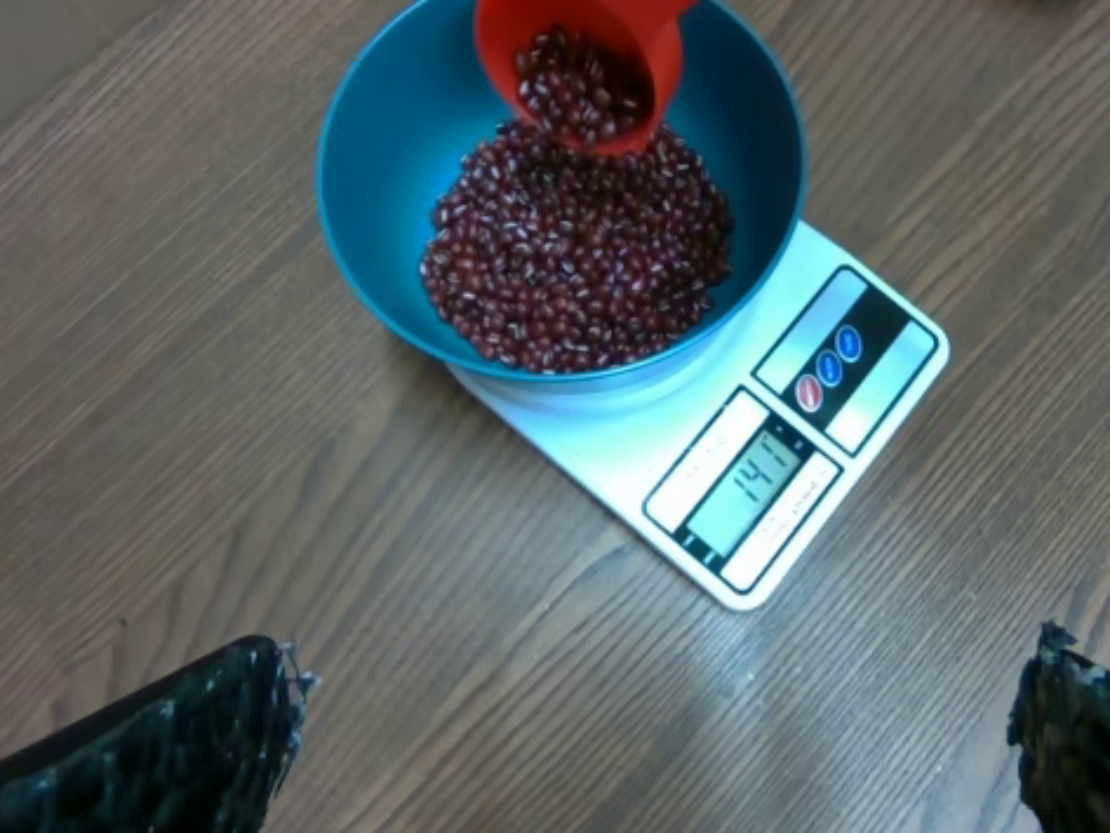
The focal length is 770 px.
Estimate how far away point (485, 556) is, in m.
0.320
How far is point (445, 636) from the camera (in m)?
0.311
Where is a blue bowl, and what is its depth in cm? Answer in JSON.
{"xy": [417, 107], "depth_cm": 29.7}
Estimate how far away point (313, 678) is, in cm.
30.6
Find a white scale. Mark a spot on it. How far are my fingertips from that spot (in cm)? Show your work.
Where the fingertips would meet: at (657, 682), depth ≈ 9.5 cm
White scale: at (725, 441), depth ≈ 31.3 cm
Ahead = object depth − fingertip depth = 31.3 − 9.5 = 21.8 cm
Right of the fingertips ≈ 2.6 cm
Down from the fingertips ≈ -2.2 cm
Straight-line distance = √(ahead² + right² + down²) = √(21.8² + 2.6² + (-2.2)²) = 22.1 cm
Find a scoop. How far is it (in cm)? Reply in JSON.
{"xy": [643, 34], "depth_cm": 21.2}
